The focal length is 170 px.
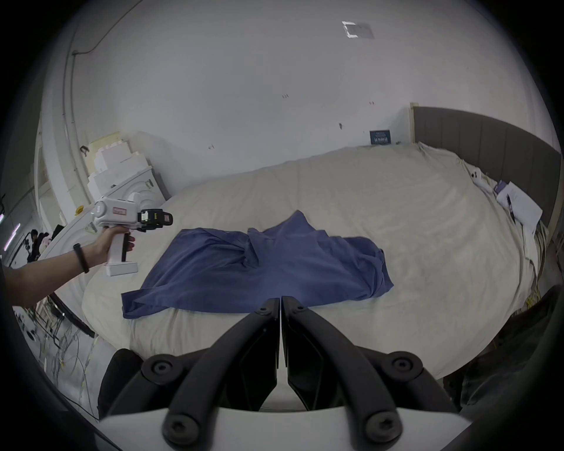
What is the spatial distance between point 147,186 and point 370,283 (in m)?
1.584

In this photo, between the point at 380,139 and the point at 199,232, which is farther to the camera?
the point at 380,139

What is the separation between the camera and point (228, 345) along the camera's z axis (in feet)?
0.181

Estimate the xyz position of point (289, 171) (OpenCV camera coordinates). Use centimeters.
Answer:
(4.0, -28.5, 85.3)

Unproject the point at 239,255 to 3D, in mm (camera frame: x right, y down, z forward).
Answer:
(-102, 71, 388)

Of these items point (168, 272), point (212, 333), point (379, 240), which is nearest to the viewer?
point (212, 333)

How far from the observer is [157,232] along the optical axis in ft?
2.138

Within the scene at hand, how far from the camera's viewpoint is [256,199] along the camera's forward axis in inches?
25.51

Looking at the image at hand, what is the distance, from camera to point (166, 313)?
28.8 cm

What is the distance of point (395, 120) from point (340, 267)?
52.27 inches

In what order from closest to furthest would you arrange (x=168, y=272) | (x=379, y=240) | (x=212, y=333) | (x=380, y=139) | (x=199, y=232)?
(x=212, y=333)
(x=379, y=240)
(x=168, y=272)
(x=199, y=232)
(x=380, y=139)

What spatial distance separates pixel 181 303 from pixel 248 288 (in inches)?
6.47

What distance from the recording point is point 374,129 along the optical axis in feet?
3.240

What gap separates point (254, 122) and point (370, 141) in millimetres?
871

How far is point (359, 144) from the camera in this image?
1070 mm

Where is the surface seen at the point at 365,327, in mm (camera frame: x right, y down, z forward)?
(124, 151, 198)

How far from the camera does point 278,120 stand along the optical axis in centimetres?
102.5

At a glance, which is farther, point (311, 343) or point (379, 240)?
point (379, 240)

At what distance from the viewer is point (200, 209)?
2.373 ft

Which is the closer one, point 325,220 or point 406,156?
point 325,220

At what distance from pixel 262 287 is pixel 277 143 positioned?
42.72 inches

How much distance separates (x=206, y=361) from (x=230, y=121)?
1.330 metres

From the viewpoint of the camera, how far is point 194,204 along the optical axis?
2.693ft
